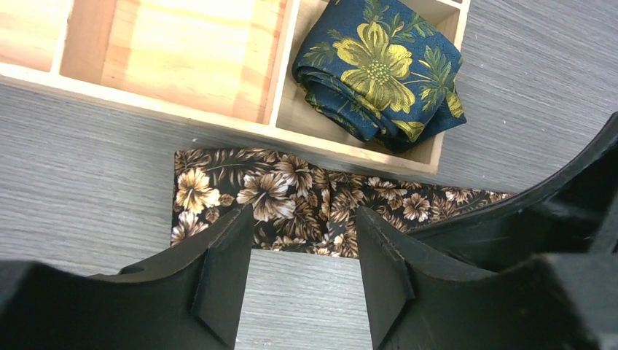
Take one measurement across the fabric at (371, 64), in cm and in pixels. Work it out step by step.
Physical size ~ 10.5 cm
Endpoints: (314, 26), (459, 124)
Size in the image = sqrt((459 - 314)**2 + (124 - 26)**2) = 175 px
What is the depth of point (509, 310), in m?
0.042
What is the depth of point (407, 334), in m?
0.074
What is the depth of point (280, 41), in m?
0.207
